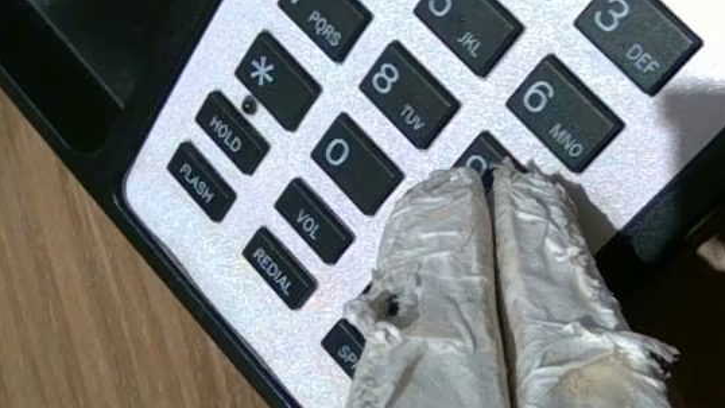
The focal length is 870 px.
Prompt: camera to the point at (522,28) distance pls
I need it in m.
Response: approx. 0.118 metres

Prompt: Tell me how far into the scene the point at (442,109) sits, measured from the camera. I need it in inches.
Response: approx. 4.9 inches

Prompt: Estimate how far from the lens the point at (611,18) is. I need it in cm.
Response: approx. 11.1 centimetres

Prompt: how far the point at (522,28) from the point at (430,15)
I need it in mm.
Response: approx. 14 millimetres

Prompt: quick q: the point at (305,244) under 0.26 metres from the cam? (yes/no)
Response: yes

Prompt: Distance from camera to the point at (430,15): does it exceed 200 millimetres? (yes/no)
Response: no

